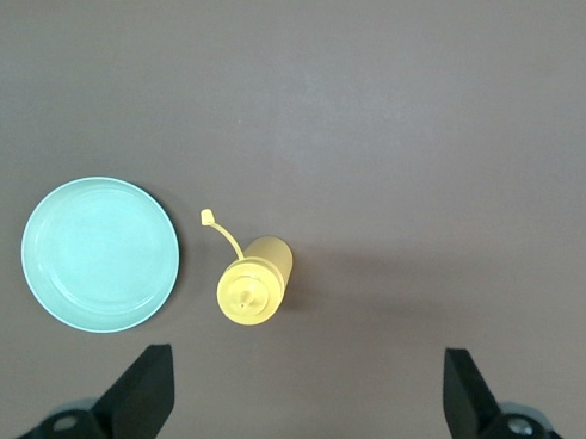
Q1. need to line the fingers up with the yellow squeeze bottle at pixel column 253, row 284, which way, left or right?
A1. left

Q2. Give me the range from the camera to the yellow squeeze bottle at pixel column 253, row 284. I need it in millimeters. No need to be exact.
A2. ~434 mm

